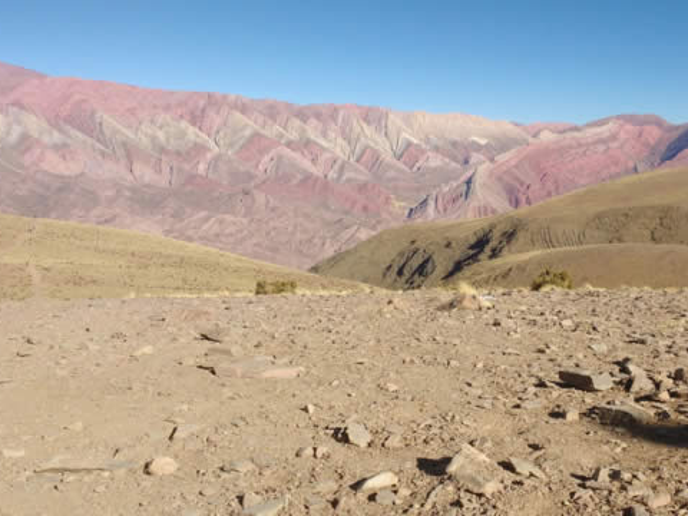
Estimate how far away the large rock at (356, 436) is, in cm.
563.1
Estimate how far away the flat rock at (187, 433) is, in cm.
596.5
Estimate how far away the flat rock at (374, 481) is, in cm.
476.2
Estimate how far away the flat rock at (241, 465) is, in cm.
520.3
